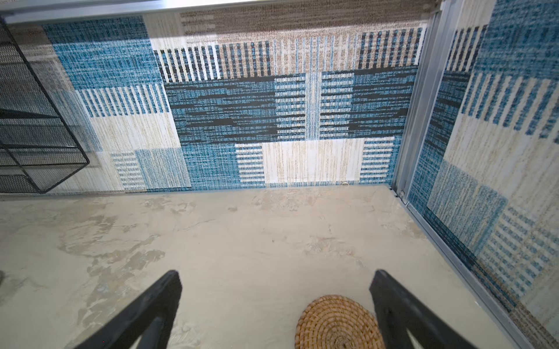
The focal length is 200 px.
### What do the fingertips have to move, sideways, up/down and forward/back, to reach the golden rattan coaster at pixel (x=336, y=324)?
right by 7.6 centimetres, down by 17.9 centimetres and forward by 7.5 centimetres

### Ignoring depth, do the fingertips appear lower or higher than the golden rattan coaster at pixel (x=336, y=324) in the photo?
higher

